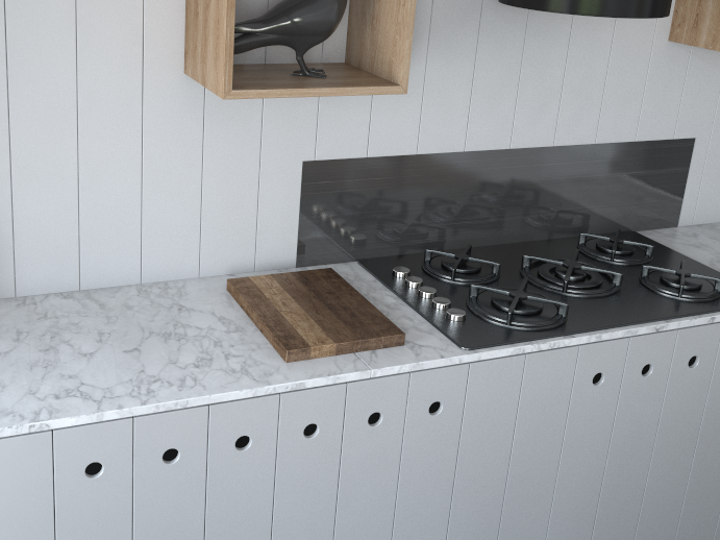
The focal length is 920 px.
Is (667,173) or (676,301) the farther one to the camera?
(667,173)

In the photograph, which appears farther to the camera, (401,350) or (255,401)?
(401,350)

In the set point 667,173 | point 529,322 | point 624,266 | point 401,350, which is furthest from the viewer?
point 667,173

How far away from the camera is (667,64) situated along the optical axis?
2.80 meters

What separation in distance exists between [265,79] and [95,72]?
39 centimetres

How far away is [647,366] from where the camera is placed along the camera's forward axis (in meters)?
3.24

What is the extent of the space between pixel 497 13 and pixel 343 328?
988 mm

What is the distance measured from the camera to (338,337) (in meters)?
2.06

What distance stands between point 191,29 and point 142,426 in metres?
0.90

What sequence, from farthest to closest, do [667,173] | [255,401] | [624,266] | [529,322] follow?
[667,173], [624,266], [529,322], [255,401]

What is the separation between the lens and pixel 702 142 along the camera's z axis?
118 inches

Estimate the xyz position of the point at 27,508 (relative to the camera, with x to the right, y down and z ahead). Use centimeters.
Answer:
(-63, 45, 175)

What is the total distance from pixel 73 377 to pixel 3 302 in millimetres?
411

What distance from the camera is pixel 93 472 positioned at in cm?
242

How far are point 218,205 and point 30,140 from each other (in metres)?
0.50

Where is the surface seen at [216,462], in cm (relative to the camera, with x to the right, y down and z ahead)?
(-29, 39, 190)

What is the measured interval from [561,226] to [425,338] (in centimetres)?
88

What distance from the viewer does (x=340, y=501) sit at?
2.09 meters

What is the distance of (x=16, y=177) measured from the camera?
2.05 m

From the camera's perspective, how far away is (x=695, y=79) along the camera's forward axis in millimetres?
2874

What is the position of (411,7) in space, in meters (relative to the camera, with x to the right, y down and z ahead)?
(0.11, -0.58, 2.02)

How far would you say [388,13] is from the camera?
2.10 meters

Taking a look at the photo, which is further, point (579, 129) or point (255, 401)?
point (579, 129)
